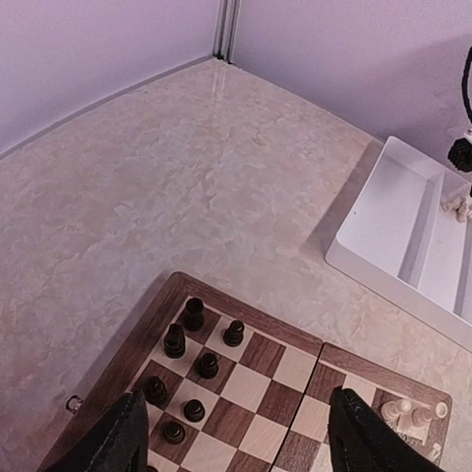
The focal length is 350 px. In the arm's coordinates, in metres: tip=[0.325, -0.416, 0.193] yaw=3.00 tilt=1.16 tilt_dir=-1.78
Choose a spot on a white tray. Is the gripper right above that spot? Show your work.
White tray: at (455, 274)
Spot straight below the gripper: (207, 450)
Offset right in the picture ≈ 0.305 m
Offset up in the picture ≈ 0.177 m
Picture right, in the arm's axes = (cos(yaw), sin(yaw)) = (cos(3.00), sin(3.00)) = (-0.990, 0.141)
Picture up, in the arm's axes = (-sin(yaw), cos(yaw)) = (-0.141, -0.990)
Move = offset right × picture right + offset up × picture up = 0.305 × (-0.990, 0.141) + 0.177 × (-0.141, -0.990) = (-0.327, -0.132) m
Goal = tip + move = (0.325, -0.416) + (-0.327, -0.132) = (-0.002, -0.548) m
Distance to move = √((-0.327)² + (-0.132)²) = 0.353 m
Lined up (within 0.02 m)? 0.353 ≥ 0.02, so no
